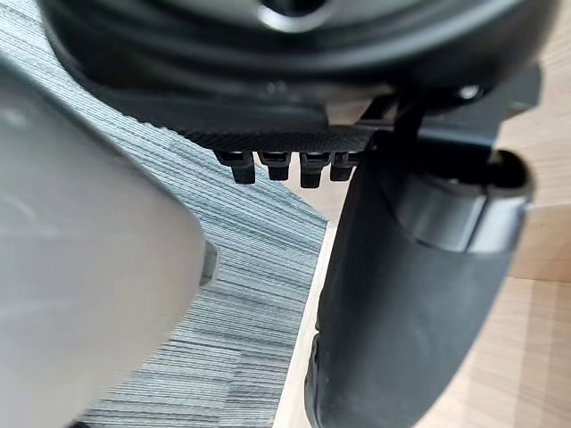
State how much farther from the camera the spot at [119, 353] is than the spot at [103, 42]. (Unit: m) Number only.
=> 0.040
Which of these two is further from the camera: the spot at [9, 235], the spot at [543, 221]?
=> spot at [543, 221]
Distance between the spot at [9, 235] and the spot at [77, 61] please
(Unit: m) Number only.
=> 0.037
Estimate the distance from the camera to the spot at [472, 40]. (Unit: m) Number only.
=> 0.040
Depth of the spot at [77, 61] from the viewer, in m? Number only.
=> 0.046
